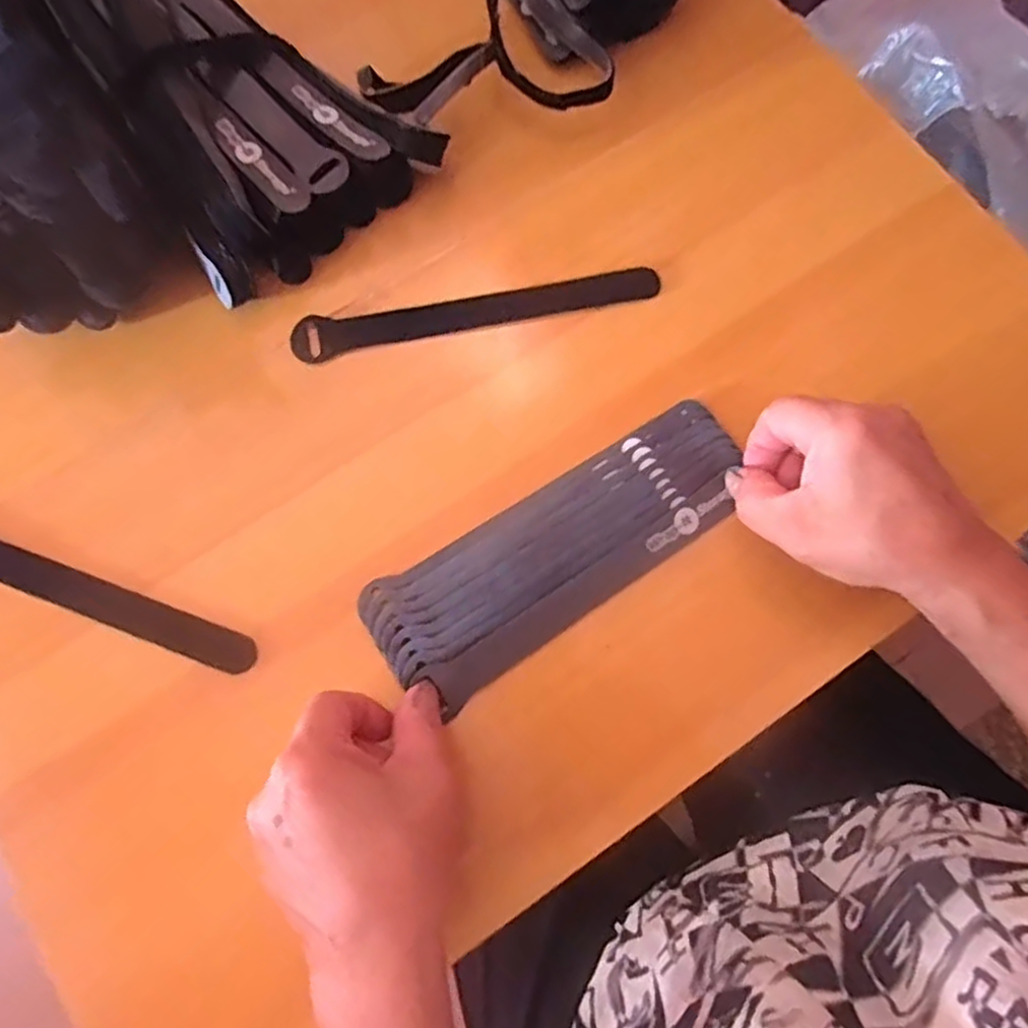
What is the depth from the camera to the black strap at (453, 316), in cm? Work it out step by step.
Edges: (290, 344), (660, 288)
Physical size parallel to the image plane ≈ 20.3 cm
Size in pixels = √((660 - 290)² + (344 - 288)²) = 374 px
Focal length ≈ 720 px
Depth = focal length × physical size / size in pixels = 720 × 20.3 / 374 = 39.1 cm
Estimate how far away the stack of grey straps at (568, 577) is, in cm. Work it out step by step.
Edges: (389, 669), (721, 425)
Physical size parallel to the image plane ≈ 19.9 cm
Size in pixels = √((721 - 389)² + (669 - 425)²) = 412 px
Depth = focal length × physical size / size in pixels = 720 × 19.9 / 412 = 34.8 cm
